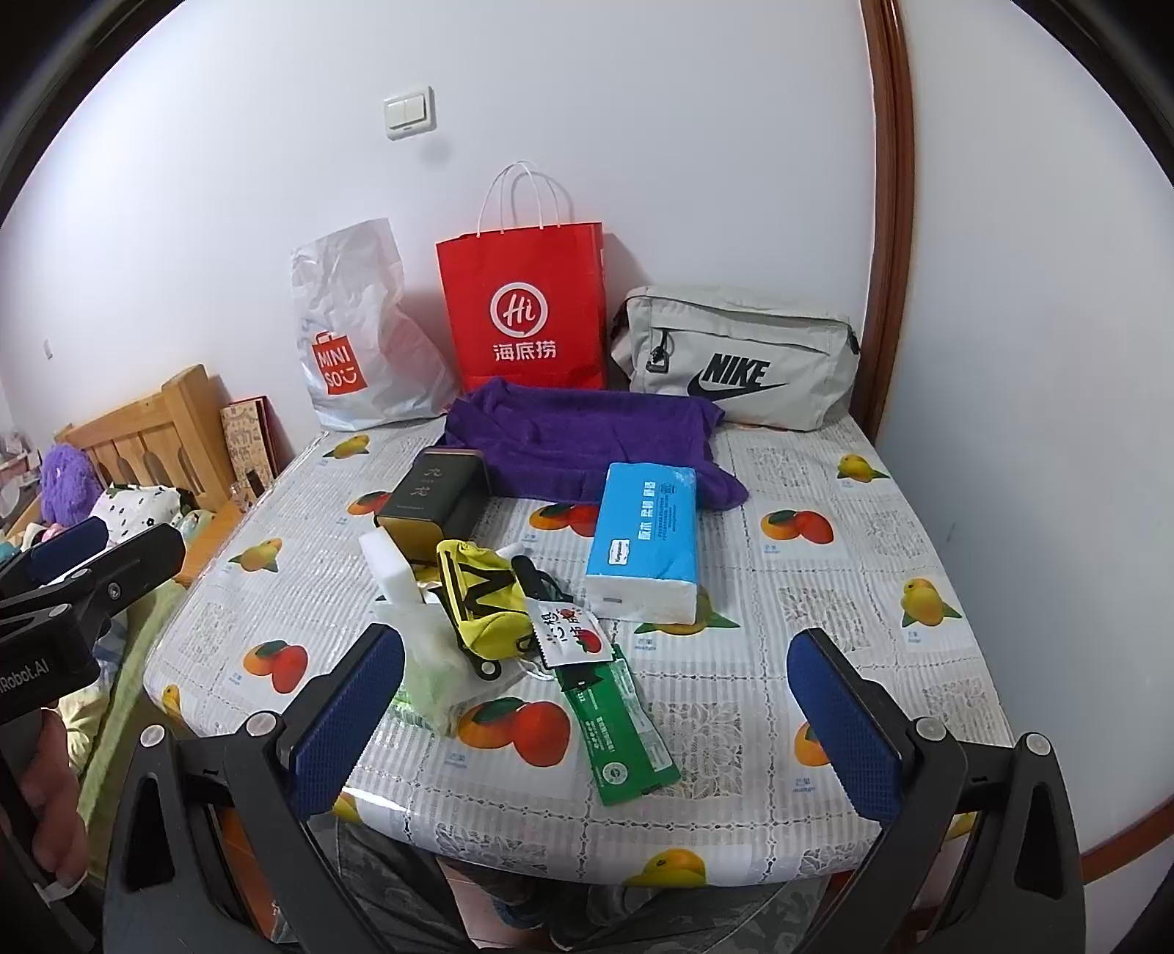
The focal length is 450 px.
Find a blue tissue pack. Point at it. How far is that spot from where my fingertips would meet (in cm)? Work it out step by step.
Where the fingertips would meet: at (601, 623), depth ≈ 12.9 cm
Blue tissue pack: at (642, 564), depth ≈ 34.7 cm
Ahead = object depth - fingertip depth = 34.7 - 12.9 = 21.8 cm
Right of the fingertips ≈ 3.4 cm
Down from the fingertips ≈ 1.5 cm
Straight-line distance = sqrt(ahead^2 + right^2 + down^2) = sqrt(21.8^2 + 3.4^2 + 1.5^2) = 22.1 cm
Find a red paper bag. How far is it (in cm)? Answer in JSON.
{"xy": [523, 293], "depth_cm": 59.2}
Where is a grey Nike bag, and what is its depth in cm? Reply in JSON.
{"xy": [772, 362], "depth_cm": 57.8}
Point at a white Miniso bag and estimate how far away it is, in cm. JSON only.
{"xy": [373, 369], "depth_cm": 58.0}
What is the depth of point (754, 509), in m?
0.476
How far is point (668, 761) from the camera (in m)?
0.269
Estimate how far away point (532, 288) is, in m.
0.587
